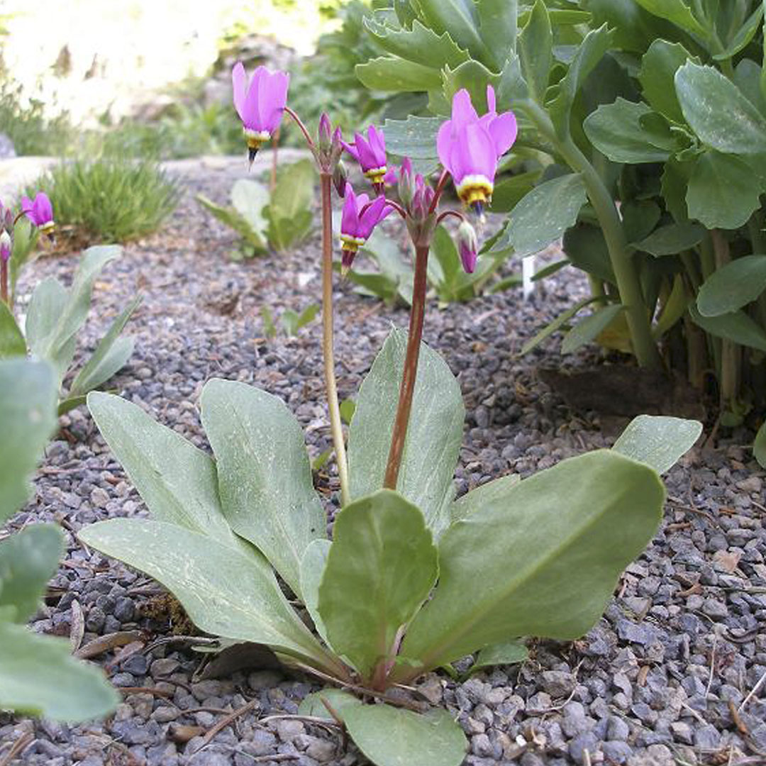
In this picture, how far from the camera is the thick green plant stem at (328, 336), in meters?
0.570 m

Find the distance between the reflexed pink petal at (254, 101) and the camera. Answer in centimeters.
54.5 cm

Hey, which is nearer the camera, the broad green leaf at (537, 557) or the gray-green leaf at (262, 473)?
The broad green leaf

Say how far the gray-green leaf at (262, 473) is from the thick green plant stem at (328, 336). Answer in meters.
0.057 m

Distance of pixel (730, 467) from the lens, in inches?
26.9 in

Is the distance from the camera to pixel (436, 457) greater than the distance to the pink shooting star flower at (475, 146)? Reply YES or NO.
YES

